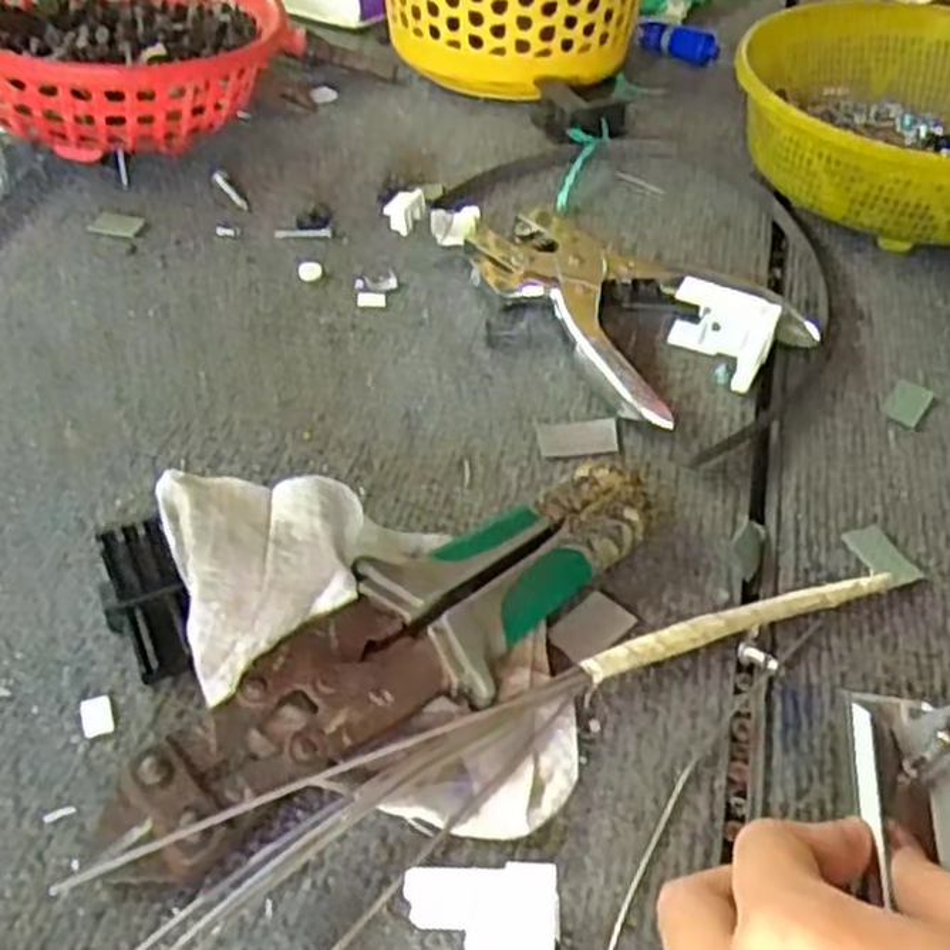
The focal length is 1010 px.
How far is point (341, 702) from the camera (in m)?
0.297
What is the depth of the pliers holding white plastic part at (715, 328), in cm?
44.5
